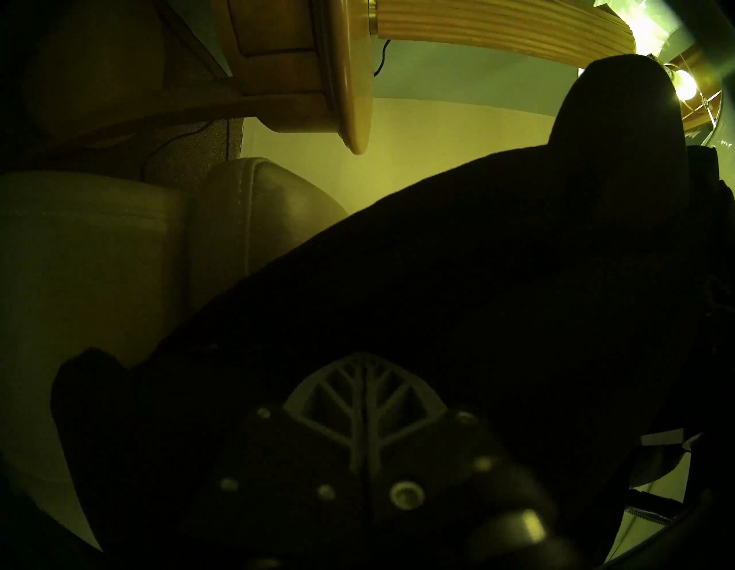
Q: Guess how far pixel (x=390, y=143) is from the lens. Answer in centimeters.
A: Around 117.9 centimeters.
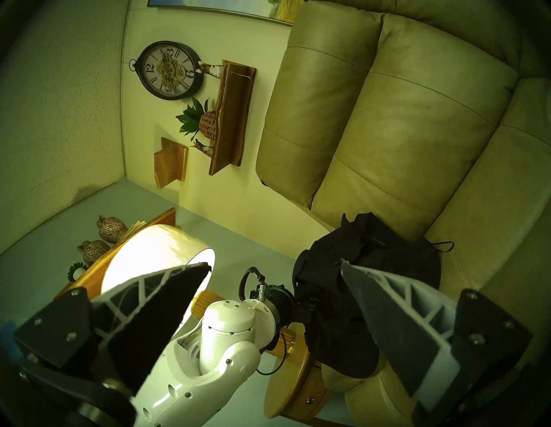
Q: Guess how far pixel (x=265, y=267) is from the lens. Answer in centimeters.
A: Around 158.3 centimeters.
